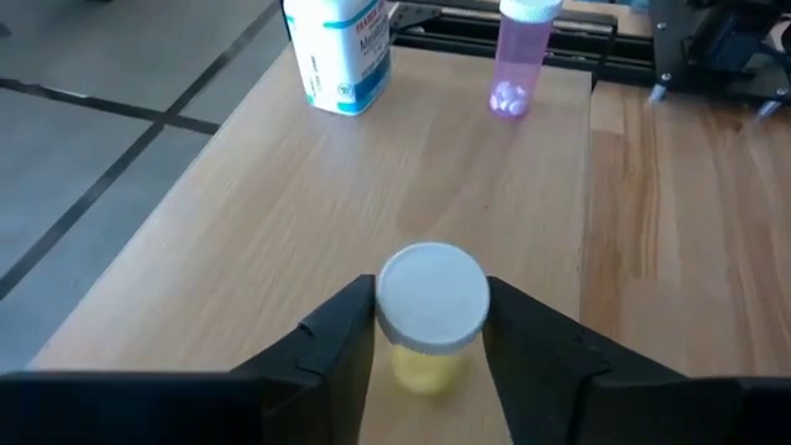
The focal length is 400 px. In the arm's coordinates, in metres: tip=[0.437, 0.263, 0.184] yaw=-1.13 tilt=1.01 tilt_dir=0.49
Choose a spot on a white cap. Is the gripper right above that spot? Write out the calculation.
White cap: at (430, 303)
Spot straight below the gripper: (435, 295)
Error right in the picture ≈ -0.002 m
Error up in the picture ≈ -0.010 m
Picture right, in the arm's axes = (cos(yaw), sin(yaw)) = (cos(-1.13), sin(-1.13)) = (0.427, -0.904)
Picture up, in the arm's axes = (-sin(yaw), cos(yaw)) = (0.904, 0.427)
Move = error right × picture right + error up × picture up = -0.002 × (0.427, -0.904) + (-0.010) × (0.904, 0.427) = (-0.010, -0.002) m
New position = tip + move = (0.437, 0.263) + (-0.010, -0.002) = (0.427, 0.261) m
Distance to move = √((-0.010)² + (-0.002)²) = 0.010 m
Lined up (within 0.02 m)? 0.010 < 0.02, so yes
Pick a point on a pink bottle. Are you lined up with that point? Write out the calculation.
Pink bottle: at (520, 62)
Spot straight below the gripper: (435, 295)
Error right in the picture ≈ 0.050 m
Error up in the picture ≈ 0.134 m
Picture right, in the arm's axes = (cos(yaw), sin(yaw)) = (cos(-1.13), sin(-1.13)) = (0.427, -0.904)
Picture up, in the arm's axes = (-sin(yaw), cos(yaw)) = (0.904, 0.427)
Move = error right × picture right + error up × picture up = 0.050 × (0.427, -0.904) + 0.134 × (0.904, 0.427) = (0.142, 0.012) m
New position = tip + move = (0.437, 0.263) + (0.142, 0.012) = (0.579, 0.275) m
Distance to move = √(0.142² + 0.012²) = 0.143 m
Lined up (within 0.02 m)? 0.143 ≥ 0.02, so no
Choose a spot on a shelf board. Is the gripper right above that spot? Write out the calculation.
Shelf board: at (247, 247)
Spot straight below the gripper: (435, 295)
Error right in the picture ≈ -0.080 m
Error up in the picture ≈ 0.048 m
Picture right, in the arm's axes = (cos(yaw), sin(yaw)) = (cos(-1.13), sin(-1.13)) = (0.427, -0.904)
Picture up, in the arm's axes = (-sin(yaw), cos(yaw)) = (0.904, 0.427)
Move = error right × picture right + error up × picture up = -0.080 × (0.427, -0.904) + 0.048 × (0.904, 0.427) = (0.009, 0.093) m
New position = tip + move = (0.437, 0.263) + (0.009, 0.093) = (0.446, 0.356) m
Distance to move = √(0.009² + 0.093²) = 0.093 m
Lined up (within 0.02 m)? 0.093 ≥ 0.02, so no
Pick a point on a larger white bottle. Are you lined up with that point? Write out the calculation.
Larger white bottle: at (336, 55)
Spot straight below the gripper: (435, 295)
Error right in the picture ≈ -0.040 m
Error up in the picture ≈ 0.133 m
Picture right, in the arm's axes = (cos(yaw), sin(yaw)) = (cos(-1.13), sin(-1.13)) = (0.427, -0.904)
Picture up, in the arm's axes = (-sin(yaw), cos(yaw)) = (0.904, 0.427)
Move = error right × picture right + error up × picture up = -0.040 × (0.427, -0.904) + 0.133 × (0.904, 0.427) = (0.103, 0.093) m
New position = tip + move = (0.437, 0.263) + (0.103, 0.093) = (0.540, 0.356) m
Distance to move = √(0.103² + 0.093²) = 0.139 m
Lined up (within 0.02 m)? 0.139 ≥ 0.02, so no
